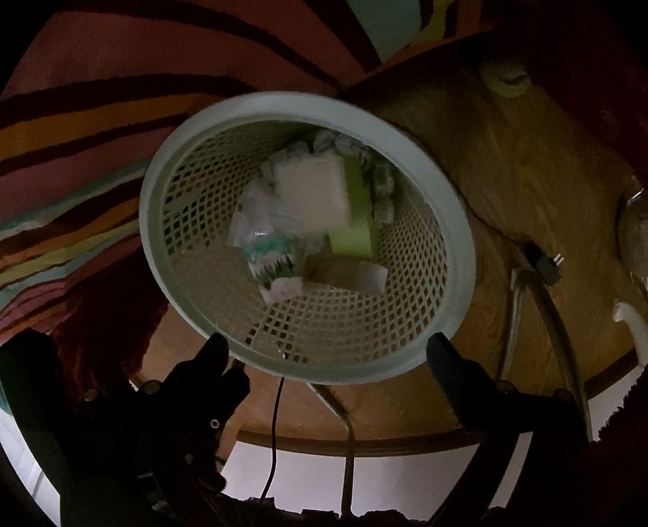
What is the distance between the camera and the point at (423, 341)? 18 centimeters
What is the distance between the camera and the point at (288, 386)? 63 centimeters
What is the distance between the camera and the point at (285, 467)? 72 centimeters
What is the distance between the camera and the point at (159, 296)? 31 centimeters
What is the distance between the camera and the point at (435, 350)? 10 centimeters
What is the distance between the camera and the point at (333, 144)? 26 centimeters
